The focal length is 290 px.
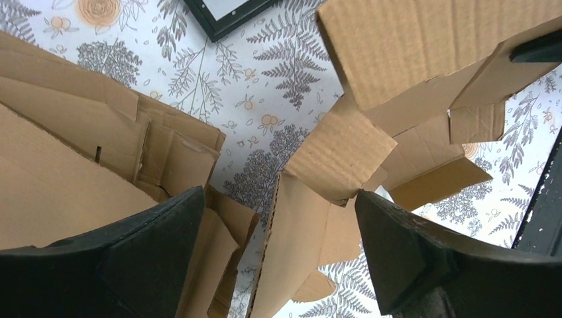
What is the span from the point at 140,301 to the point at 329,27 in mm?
108

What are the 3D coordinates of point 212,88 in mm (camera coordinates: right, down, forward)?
(-72, -76, 295)

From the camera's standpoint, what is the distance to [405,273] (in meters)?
0.090

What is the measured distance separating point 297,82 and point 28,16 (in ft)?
0.889

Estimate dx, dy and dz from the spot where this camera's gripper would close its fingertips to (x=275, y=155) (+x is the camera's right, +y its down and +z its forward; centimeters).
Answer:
(-0.5, -2.6, 15.5)

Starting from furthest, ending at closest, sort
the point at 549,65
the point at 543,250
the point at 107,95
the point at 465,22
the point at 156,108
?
1. the point at 543,250
2. the point at 156,108
3. the point at 107,95
4. the point at 549,65
5. the point at 465,22

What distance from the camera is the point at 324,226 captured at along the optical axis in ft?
0.980

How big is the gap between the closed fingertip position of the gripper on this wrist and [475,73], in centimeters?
15.8

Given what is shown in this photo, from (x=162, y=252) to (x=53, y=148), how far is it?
205 mm

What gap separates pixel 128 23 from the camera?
0.930 feet

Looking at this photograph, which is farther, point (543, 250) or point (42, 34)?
point (543, 250)

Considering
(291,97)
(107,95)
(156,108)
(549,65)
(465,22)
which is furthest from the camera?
(291,97)

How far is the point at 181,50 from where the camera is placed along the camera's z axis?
0.290 metres

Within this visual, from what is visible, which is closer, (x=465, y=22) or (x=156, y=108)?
(x=465, y=22)

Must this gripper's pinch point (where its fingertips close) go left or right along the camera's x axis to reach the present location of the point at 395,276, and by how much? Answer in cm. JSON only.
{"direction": "right", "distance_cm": 4.2}

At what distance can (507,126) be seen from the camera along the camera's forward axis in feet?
1.070

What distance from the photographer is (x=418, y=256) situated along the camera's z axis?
3.24 inches

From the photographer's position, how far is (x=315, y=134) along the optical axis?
0.467ft

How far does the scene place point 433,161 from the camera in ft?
0.972

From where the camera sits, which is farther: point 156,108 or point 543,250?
point 543,250

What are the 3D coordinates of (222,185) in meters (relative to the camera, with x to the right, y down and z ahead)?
(-0.063, 0.025, 0.302)

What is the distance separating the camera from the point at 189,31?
11.37 inches

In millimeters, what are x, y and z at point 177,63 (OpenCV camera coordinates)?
(-107, -101, 290)

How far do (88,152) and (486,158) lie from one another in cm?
41.8

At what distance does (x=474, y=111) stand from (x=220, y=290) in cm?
29.3

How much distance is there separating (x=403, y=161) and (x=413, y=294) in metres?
0.235

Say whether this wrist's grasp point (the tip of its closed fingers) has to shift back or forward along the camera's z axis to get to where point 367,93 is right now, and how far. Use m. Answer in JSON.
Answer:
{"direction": "back", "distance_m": 0.034}
